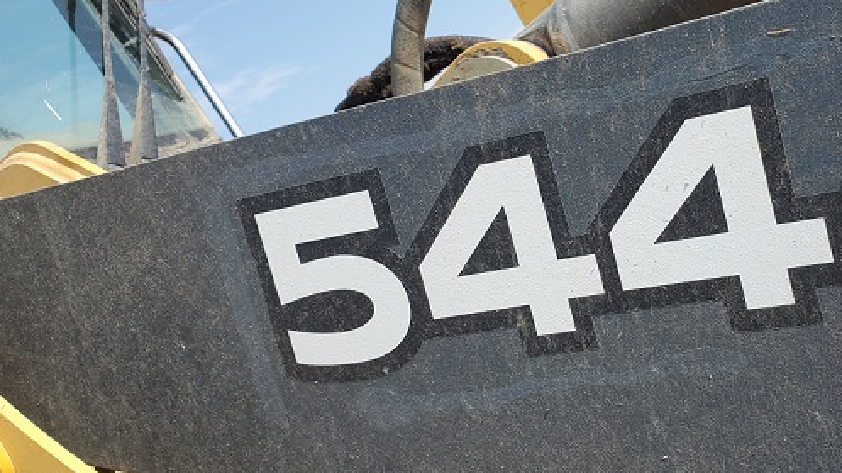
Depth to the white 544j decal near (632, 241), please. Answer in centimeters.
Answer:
161.6 centimeters
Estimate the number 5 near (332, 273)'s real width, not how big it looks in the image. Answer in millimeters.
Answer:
131 millimeters
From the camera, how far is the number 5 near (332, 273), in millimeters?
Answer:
1753 millimeters
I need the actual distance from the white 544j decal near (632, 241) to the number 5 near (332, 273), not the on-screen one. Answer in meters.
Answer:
0.315 meters
